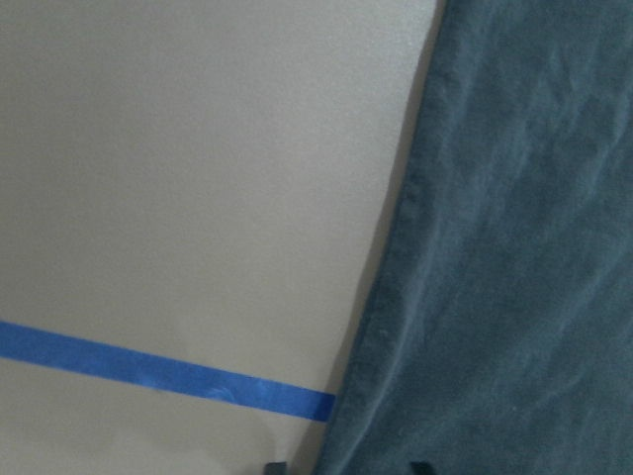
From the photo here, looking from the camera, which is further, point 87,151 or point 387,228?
point 387,228

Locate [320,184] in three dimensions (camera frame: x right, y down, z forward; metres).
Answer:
(0.001, -0.018, 0.153)

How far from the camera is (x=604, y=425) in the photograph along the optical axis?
199 millimetres

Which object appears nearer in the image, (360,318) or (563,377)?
(360,318)

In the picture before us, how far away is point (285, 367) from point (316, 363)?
11 mm

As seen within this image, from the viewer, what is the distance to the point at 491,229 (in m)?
0.17

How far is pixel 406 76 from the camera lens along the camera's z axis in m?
0.16

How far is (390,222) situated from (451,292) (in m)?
0.04

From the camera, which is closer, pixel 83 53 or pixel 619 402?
pixel 83 53

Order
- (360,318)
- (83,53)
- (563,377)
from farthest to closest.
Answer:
(563,377)
(360,318)
(83,53)

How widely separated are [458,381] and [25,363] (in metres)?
0.14

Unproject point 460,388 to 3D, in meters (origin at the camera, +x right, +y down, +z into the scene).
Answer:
(0.054, 0.056, 0.173)

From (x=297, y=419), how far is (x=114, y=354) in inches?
2.47

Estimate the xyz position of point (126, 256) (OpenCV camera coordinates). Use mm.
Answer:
(-56, 5, 135)

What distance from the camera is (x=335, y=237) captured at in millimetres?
156

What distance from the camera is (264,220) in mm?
148

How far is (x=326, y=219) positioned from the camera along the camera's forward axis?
15.4 cm

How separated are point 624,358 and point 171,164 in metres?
0.20

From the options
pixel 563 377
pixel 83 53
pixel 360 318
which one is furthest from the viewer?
pixel 563 377

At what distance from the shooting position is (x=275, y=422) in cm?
15.3

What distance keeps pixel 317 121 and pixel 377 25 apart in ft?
0.13

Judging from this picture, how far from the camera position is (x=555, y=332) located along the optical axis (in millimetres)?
187

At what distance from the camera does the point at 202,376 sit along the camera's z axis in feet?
0.47
